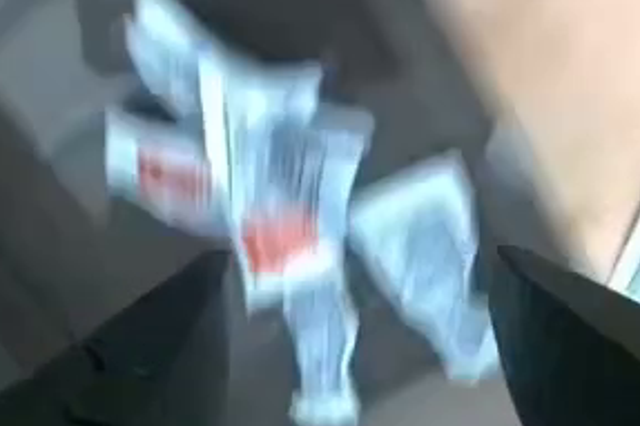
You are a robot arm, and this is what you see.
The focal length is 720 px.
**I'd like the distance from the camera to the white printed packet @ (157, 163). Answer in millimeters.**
185

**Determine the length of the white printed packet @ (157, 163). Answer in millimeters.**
33

